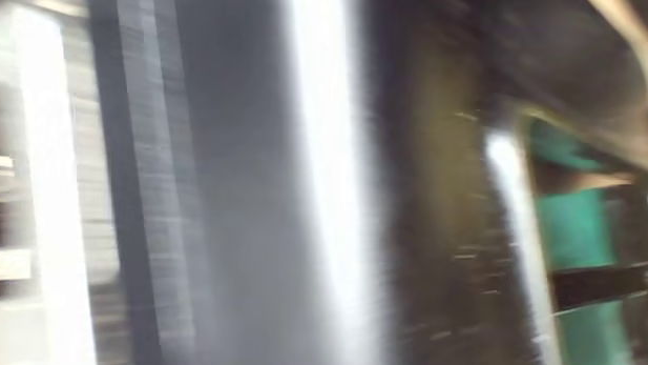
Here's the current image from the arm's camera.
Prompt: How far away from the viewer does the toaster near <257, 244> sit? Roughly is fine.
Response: The scene depth at the toaster near <257, 244> is 16 centimetres.

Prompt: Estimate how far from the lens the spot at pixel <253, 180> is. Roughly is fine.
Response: Seen from the camera, the spot at pixel <253, 180> lies at a depth of 16 centimetres.

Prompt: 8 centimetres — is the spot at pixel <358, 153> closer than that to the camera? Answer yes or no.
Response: no

